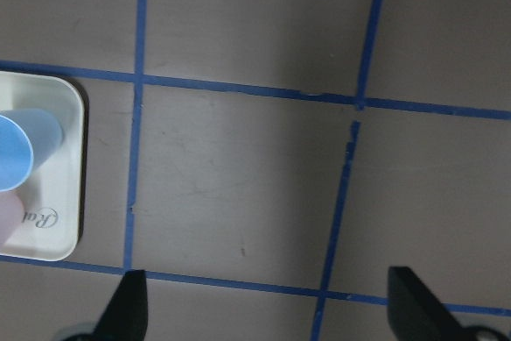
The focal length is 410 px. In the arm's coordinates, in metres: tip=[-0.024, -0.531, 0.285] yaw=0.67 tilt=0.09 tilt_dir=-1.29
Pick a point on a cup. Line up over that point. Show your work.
Cup: at (0, 145)
Spot straight below the gripper: (255, 132)
Error right in the image ≈ -0.266 m
Error up in the image ≈ -0.004 m
Image right, in the arm's axes = (cos(yaw), sin(yaw)) = (cos(0.67), sin(0.67)) = (0.784, 0.621)
Image up, in the arm's axes = (-sin(yaw), cos(yaw)) = (-0.621, 0.784)
Move = error right × image right + error up × image up = -0.266 × (0.784, 0.621) + (-0.004) × (-0.621, 0.784) = (-0.206, -0.168) m
New position = tip + move = (-0.024, -0.531) + (-0.206, -0.168) = (-0.230, -0.699) m
Distance to move = √((-0.206)² + (-0.168)²) = 0.266 m
Lined up before the move (within 0.02 m)? 0.266 ≥ 0.02, so no
